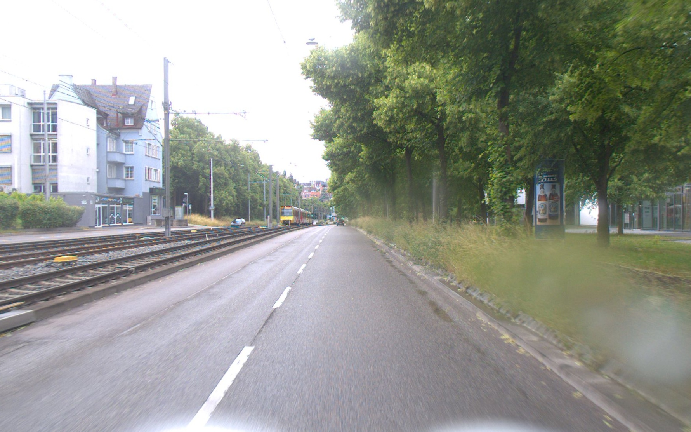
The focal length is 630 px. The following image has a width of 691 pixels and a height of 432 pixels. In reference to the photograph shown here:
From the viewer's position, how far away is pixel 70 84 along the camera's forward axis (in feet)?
248

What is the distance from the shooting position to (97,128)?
72671mm

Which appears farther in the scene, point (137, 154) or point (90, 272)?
point (137, 154)

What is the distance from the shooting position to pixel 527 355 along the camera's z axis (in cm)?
675

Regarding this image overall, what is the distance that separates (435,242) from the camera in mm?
17061

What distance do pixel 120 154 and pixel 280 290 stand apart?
70.3 meters

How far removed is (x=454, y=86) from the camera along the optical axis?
1797 cm

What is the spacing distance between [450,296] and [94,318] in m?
6.03

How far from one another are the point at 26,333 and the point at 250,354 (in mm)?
3001

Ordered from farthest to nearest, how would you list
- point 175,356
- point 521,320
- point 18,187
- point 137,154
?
point 137,154, point 18,187, point 521,320, point 175,356

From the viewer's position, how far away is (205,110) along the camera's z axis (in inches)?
1557

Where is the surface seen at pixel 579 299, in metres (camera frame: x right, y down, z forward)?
(2.73, 0.93, 7.30)

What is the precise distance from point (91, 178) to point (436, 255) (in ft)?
206

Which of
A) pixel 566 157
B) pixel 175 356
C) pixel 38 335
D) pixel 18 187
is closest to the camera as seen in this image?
pixel 175 356

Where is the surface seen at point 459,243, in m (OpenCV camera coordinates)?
(2.52, 0.57, 13.80)

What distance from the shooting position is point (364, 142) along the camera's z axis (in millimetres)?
34204

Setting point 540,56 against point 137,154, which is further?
point 137,154

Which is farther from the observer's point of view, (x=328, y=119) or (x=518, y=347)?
(x=328, y=119)

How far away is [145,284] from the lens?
12.8 metres

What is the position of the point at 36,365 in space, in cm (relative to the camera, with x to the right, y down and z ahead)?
(-296, 137, 606)

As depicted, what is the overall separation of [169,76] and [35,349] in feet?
115

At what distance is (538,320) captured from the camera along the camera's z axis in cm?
791

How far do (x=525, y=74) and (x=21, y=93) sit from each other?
240ft
